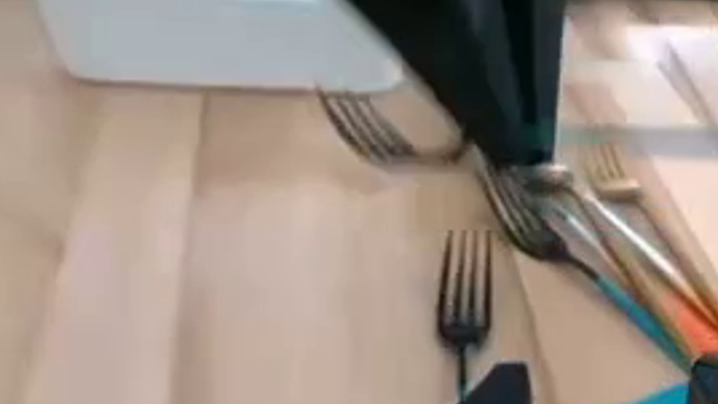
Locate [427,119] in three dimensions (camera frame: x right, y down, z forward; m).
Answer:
(0.038, -0.045, 0.475)

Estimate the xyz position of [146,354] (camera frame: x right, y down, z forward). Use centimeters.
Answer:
(-7.6, 5.6, 33.7)

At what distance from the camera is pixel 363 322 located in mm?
350

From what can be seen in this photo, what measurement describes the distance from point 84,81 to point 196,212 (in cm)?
13.0

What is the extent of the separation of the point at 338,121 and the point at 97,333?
0.176 meters

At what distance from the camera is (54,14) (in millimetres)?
468

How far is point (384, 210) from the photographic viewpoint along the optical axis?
1.340 feet

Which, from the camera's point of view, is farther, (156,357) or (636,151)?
(636,151)

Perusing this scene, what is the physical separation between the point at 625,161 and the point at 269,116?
0.188 meters

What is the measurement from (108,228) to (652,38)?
370 millimetres

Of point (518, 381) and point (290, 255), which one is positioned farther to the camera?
point (290, 255)

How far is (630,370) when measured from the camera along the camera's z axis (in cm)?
32.8

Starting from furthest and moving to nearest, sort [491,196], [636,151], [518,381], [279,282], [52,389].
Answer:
[636,151] > [491,196] > [279,282] > [52,389] > [518,381]

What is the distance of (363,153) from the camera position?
44.7 centimetres

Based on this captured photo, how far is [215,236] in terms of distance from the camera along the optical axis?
0.392 metres

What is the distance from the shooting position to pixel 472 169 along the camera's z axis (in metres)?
0.436

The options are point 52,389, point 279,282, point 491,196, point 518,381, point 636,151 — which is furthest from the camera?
point 636,151

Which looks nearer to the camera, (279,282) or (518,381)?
(518,381)

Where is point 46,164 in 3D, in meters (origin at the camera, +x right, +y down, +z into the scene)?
(-0.138, -0.016, 0.431)

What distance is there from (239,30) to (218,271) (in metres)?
0.147

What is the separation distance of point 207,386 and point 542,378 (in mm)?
122

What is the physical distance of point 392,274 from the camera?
1.226 feet

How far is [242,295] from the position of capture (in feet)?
1.189
